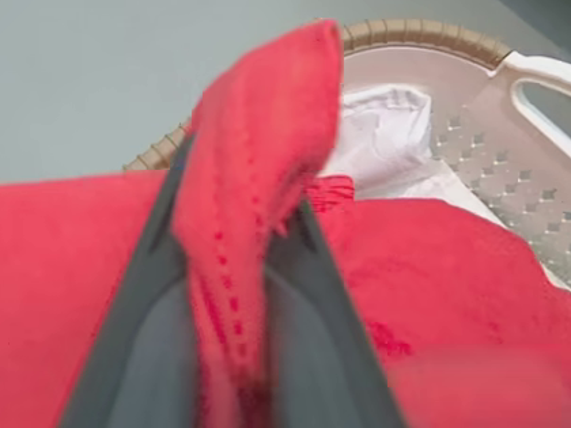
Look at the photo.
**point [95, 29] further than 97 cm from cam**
no

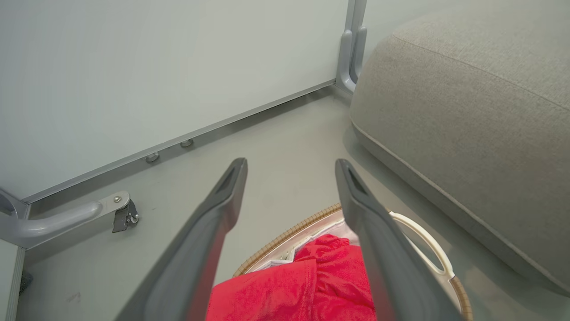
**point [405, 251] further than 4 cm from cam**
yes

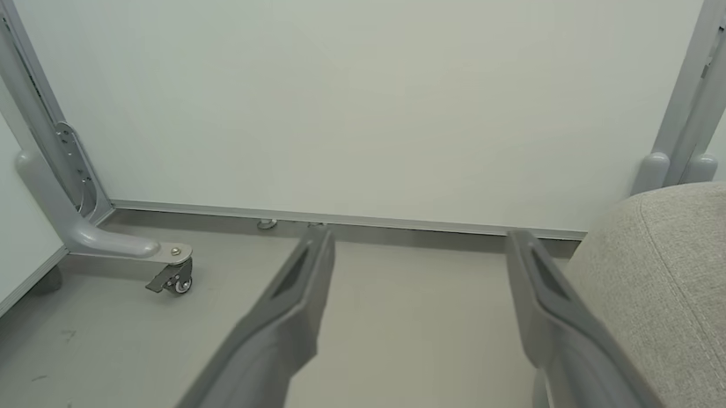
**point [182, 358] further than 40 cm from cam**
yes

